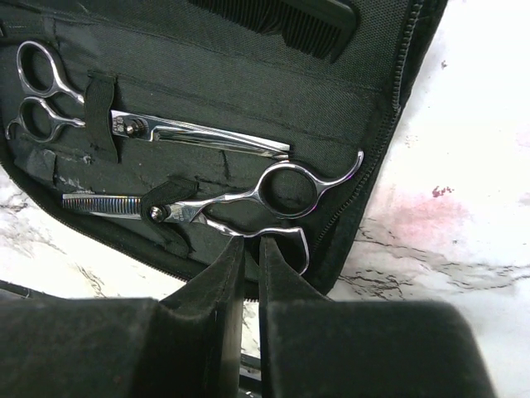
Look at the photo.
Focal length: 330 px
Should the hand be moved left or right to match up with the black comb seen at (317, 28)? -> Right, no doubt.
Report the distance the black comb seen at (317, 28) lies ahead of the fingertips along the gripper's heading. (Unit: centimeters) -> 3 centimeters.
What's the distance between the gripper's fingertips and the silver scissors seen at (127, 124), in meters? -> I'd put it at 0.08 meters.
